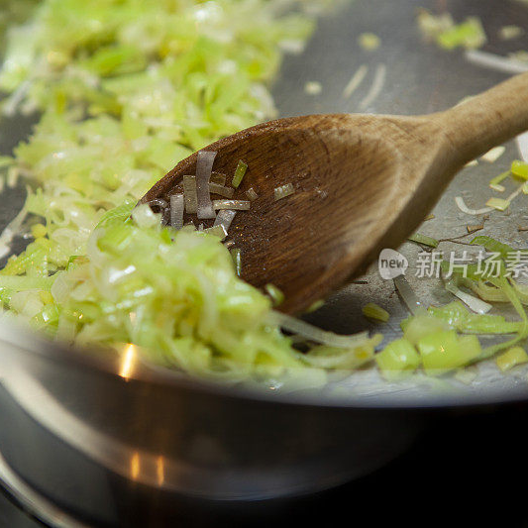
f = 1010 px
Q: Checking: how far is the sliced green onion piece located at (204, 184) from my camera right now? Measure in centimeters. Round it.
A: 24 centimetres
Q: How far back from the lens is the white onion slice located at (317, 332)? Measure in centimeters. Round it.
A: 22 centimetres
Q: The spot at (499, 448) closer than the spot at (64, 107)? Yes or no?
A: yes
